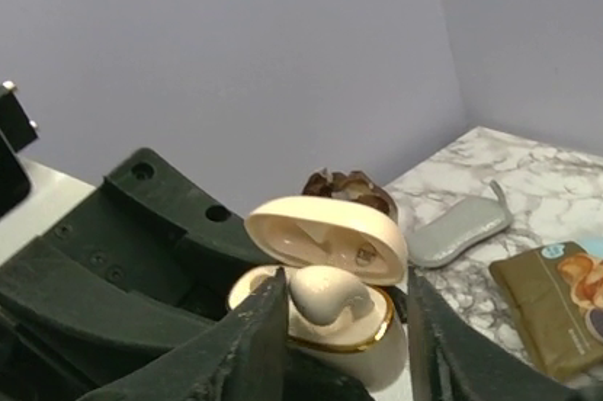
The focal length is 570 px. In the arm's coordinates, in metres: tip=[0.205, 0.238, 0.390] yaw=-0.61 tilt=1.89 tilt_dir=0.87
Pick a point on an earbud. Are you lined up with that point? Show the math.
Earbud: pixel (323, 289)
Going straight down, the gripper lands at: (346, 292)
Error right in the image ≈ -0.005 m
Error up in the image ≈ -0.003 m
Image right, in the arm's axes = (cos(yaw), sin(yaw)) = (cos(-0.61), sin(-0.61)) = (0.820, -0.573)
Image up, in the arm's axes = (-sin(yaw), cos(yaw)) = (0.573, 0.820)
Move = error right × image right + error up × image up = -0.005 × (0.820, -0.573) + (-0.003) × (0.573, 0.820) = (-0.006, 0.000) m
Target = tip + move = (0.205, 0.238) + (-0.006, 0.000) = (0.199, 0.238) m
Distance to move = √((-0.006)² + 0.000²) = 0.006 m
Lined up (within 0.02 m)? 0.006 < 0.02, so yes
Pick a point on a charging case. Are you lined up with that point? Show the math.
Charging case: pixel (302, 231)
Going straight down, the gripper lands at: (346, 292)
Error right in the image ≈ -0.011 m
Error up in the image ≈ 0.021 m
Image right, in the arm's axes = (cos(yaw), sin(yaw)) = (cos(-0.61), sin(-0.61)) = (0.820, -0.573)
Image up, in the arm's axes = (-sin(yaw), cos(yaw)) = (0.573, 0.820)
Move = error right × image right + error up × image up = -0.011 × (0.820, -0.573) + 0.021 × (0.573, 0.820) = (0.003, 0.024) m
Target = tip + move = (0.205, 0.238) + (0.003, 0.024) = (0.208, 0.262) m
Distance to move = √(0.003² + 0.024²) = 0.024 m
Lined up (within 0.02 m)? 0.024 ≥ 0.02, so no
